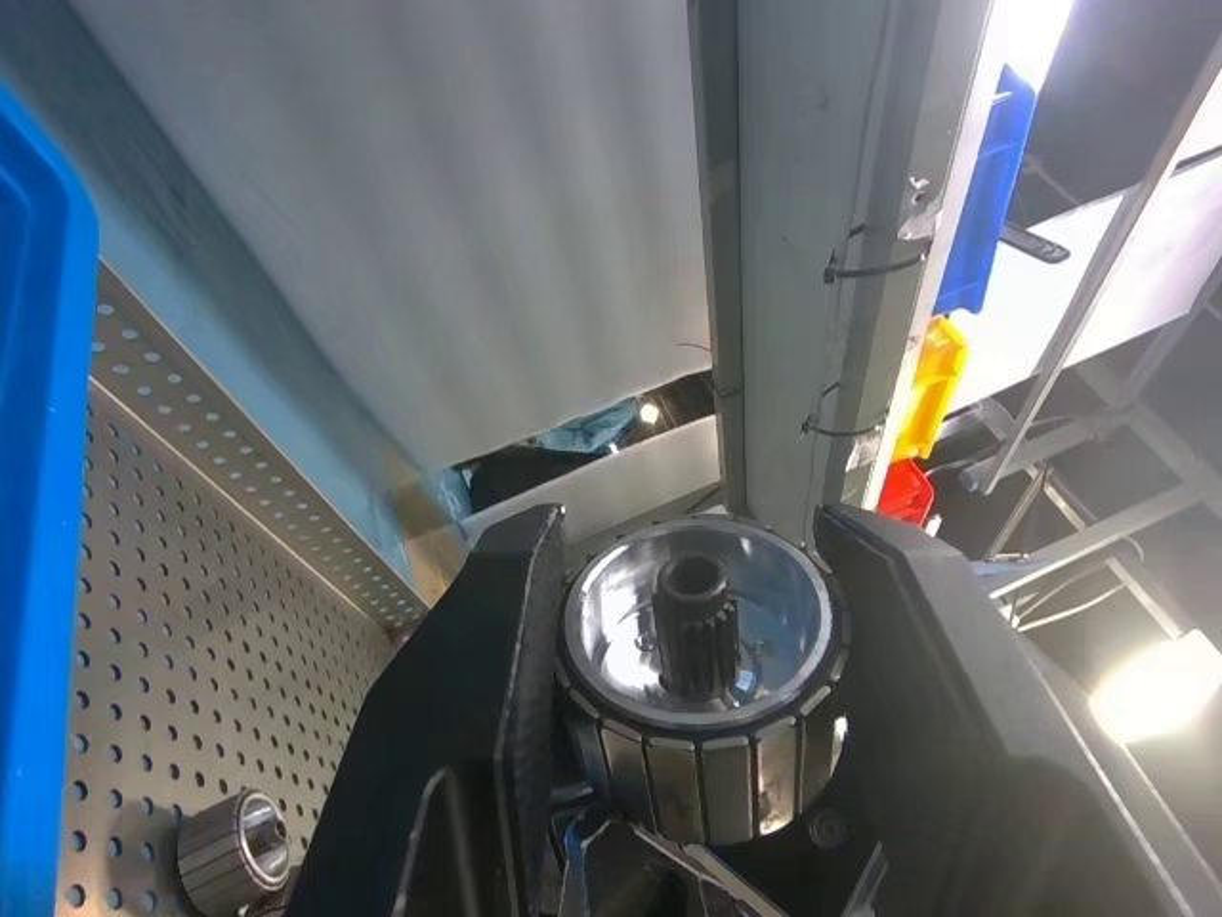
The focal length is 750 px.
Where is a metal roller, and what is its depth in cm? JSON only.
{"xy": [701, 669], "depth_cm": 8.0}
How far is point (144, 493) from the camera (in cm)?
33.6
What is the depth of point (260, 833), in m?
0.271
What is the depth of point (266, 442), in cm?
40.1
